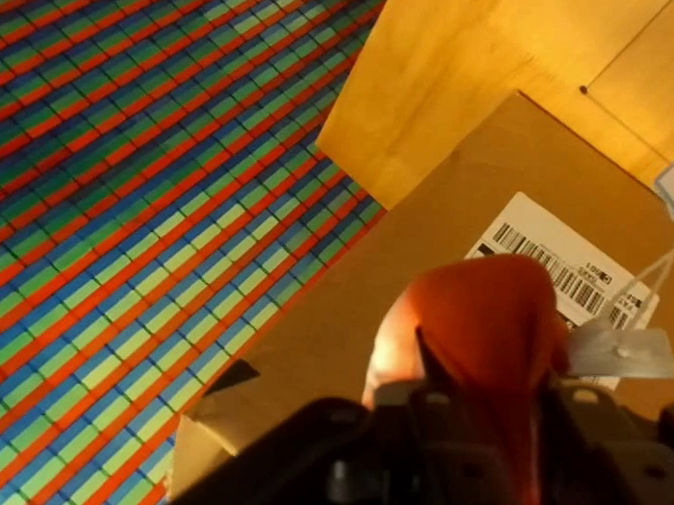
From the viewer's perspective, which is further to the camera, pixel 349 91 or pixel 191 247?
pixel 191 247

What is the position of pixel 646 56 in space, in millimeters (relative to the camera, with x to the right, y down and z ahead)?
(186, -118, 400)

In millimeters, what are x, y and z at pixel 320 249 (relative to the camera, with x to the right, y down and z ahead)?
(-22, -3, 923)

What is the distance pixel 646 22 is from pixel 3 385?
2.195 feet

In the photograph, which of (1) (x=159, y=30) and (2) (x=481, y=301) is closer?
(2) (x=481, y=301)

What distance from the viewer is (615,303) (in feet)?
1.245

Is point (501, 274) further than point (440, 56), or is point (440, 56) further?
point (440, 56)

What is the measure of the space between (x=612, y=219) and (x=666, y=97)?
0.261 ft

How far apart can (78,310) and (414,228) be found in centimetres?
51.5

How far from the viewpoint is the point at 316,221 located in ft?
3.083

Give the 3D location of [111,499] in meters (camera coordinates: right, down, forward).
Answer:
(-0.236, 0.258, 0.691)

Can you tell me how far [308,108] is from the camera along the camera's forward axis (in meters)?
1.014

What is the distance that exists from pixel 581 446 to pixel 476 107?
1.392ft

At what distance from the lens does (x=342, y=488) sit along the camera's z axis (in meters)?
0.116

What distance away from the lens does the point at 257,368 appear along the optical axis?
307 millimetres

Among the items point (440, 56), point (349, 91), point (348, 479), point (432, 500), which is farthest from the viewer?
point (349, 91)

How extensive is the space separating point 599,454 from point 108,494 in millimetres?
690

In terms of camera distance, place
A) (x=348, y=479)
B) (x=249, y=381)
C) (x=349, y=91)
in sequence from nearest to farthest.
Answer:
1. (x=348, y=479)
2. (x=249, y=381)
3. (x=349, y=91)

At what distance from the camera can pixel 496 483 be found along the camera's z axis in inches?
3.66

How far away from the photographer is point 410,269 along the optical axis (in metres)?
0.359

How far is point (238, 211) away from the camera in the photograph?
89.7 centimetres

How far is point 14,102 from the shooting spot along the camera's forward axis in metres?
0.832

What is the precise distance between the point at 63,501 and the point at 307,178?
0.520m
